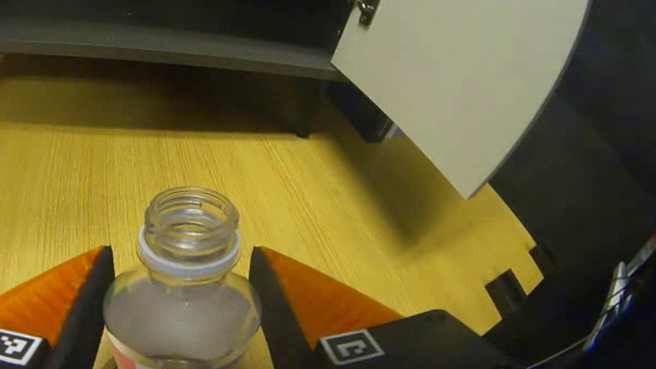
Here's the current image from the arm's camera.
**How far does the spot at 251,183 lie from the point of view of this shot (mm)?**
The spot at 251,183 sits about 396 mm away.

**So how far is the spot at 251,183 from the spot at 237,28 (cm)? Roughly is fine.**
23 cm

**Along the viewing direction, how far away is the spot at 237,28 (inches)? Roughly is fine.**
Close to 16 in.

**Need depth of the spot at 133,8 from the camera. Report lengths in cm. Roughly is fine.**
It's roughly 33 cm from the lens.

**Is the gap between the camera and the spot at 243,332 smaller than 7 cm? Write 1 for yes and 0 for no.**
0

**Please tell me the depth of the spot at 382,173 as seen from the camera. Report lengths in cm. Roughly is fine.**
The depth is 54 cm.

